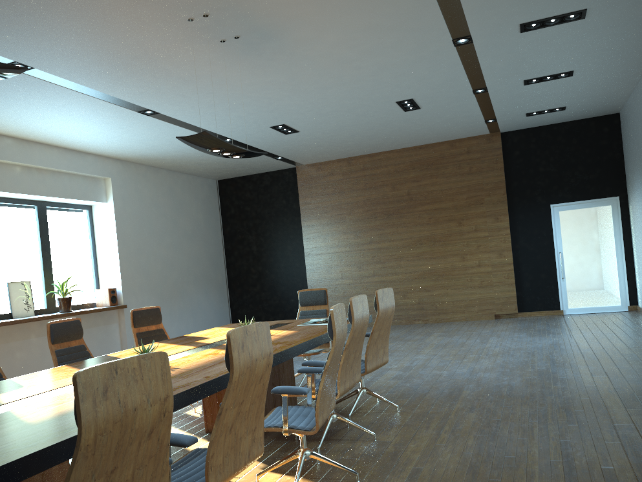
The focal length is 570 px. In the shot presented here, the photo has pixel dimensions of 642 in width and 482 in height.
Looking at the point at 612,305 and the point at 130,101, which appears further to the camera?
the point at 612,305

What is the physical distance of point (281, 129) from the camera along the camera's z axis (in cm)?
963

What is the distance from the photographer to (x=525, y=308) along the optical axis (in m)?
11.4

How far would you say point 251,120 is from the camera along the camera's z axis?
8.86 meters

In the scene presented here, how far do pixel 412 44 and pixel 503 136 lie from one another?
19.0ft

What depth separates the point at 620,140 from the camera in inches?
426

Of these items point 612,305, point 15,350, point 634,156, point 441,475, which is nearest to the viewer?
point 441,475

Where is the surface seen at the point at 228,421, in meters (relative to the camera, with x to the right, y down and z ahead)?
(-0.43, 0.84, 2.62)

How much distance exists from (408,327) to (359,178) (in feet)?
11.1

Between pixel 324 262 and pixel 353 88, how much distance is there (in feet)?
18.3

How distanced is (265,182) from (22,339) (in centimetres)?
657

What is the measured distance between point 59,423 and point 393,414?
323 centimetres

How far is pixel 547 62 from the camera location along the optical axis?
295 inches

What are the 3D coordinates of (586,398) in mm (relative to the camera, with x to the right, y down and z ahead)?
(2332, 1378, 4970)

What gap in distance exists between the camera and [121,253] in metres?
10.4

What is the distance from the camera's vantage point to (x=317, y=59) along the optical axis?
6.58 metres

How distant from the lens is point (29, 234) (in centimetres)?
916

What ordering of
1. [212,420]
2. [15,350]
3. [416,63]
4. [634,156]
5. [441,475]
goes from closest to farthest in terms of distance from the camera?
1. [441,475]
2. [212,420]
3. [416,63]
4. [15,350]
5. [634,156]

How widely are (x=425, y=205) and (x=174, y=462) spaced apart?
968 cm

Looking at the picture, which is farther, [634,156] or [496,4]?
[634,156]

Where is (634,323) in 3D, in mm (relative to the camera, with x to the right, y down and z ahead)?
(5028, 1317, 9142)

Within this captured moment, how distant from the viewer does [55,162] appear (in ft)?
30.2
